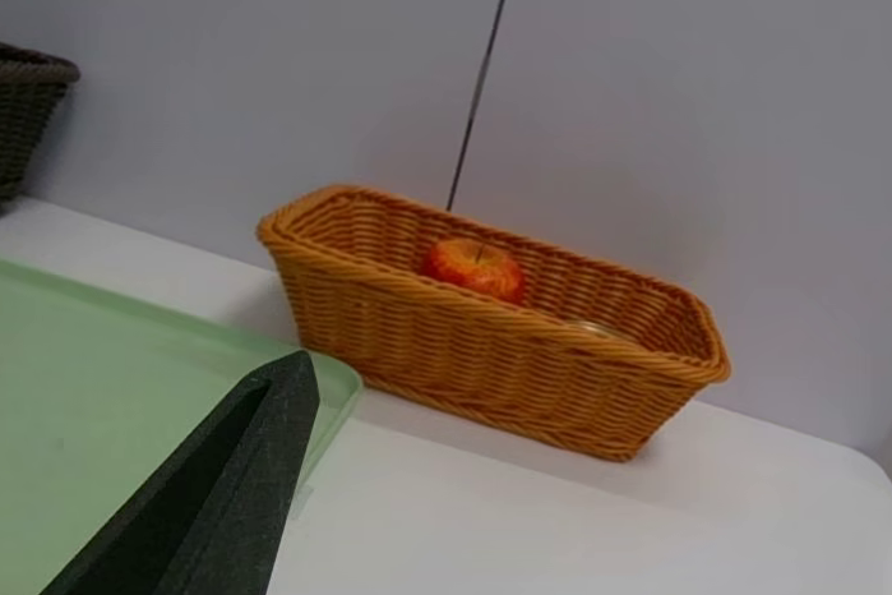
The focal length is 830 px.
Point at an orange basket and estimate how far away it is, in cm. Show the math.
Position in the image: (522, 367)
Edge pixels: (273, 257), (698, 390)
Size in pixels = sqrt((698 - 273)^2 + (390 - 257)^2) = 445 px
Actual size: about 25.7 cm
Distance from the camera = focal length * actual size / size in pixels = 830 * 25.7 / 445 = 47.9 cm
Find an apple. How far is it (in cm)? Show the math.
Position in the image: (471, 264)
Edge pixels: (429, 251), (523, 281)
Size in pixels = sqrt((523 - 429)^2 + (281 - 251)^2) = 99 px
Actual size: about 6.7 cm
Distance from the camera = focal length * actual size / size in pixels = 830 * 6.7 / 99 = 56.2 cm
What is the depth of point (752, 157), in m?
0.619
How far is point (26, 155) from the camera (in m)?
0.591
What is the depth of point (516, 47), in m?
0.591
